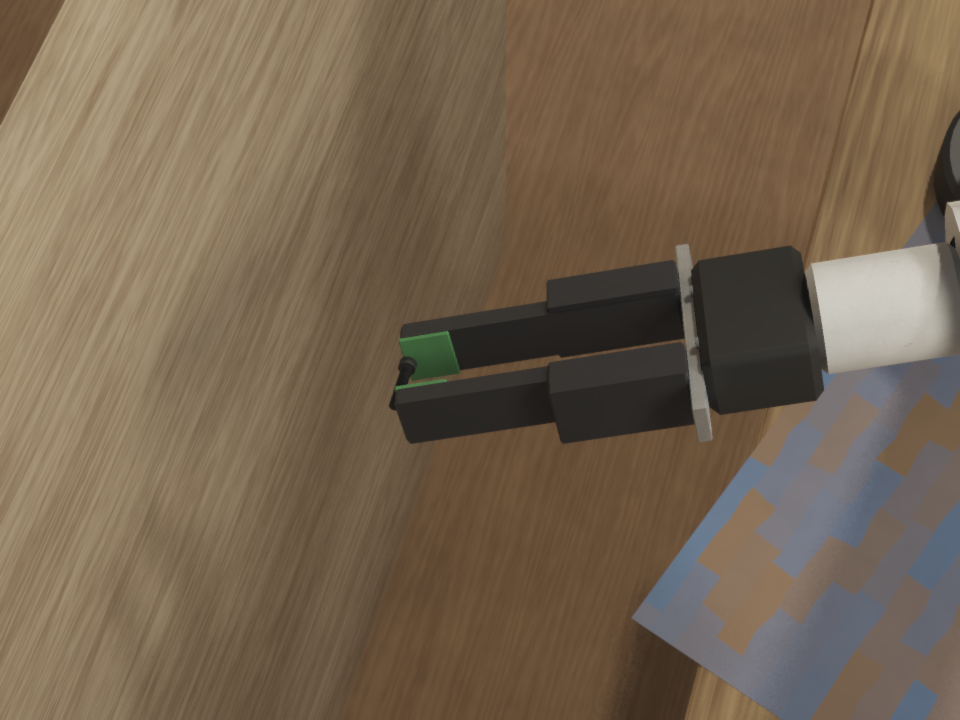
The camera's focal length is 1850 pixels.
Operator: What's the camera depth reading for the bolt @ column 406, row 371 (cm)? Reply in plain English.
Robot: Approximately 80.6 cm.
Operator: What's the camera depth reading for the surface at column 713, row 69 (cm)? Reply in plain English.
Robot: Approximately 203.8 cm.
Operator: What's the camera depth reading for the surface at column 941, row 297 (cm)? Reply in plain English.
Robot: Approximately 74.4 cm.
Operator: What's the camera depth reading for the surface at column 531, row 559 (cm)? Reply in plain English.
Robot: Approximately 176.8 cm.
